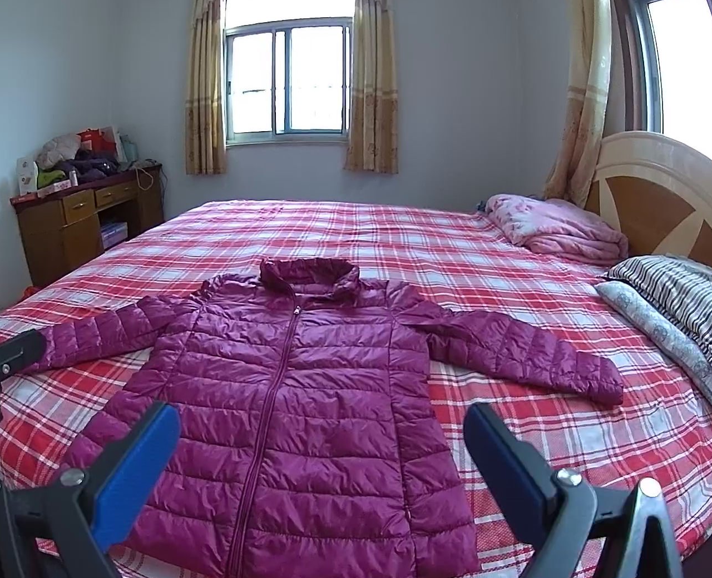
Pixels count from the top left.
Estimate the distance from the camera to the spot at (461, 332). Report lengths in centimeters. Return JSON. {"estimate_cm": 51.4}
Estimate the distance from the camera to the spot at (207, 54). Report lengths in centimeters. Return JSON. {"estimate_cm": 195.8}
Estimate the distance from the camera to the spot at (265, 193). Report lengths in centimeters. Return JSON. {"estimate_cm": 249.4}
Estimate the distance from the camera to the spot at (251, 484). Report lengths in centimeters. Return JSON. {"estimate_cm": 27.5}
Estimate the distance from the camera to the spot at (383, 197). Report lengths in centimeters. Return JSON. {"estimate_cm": 245.9}
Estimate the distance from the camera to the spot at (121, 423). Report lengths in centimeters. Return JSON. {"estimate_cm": 31.1}
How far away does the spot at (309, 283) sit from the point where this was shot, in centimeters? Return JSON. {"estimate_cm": 70.8}
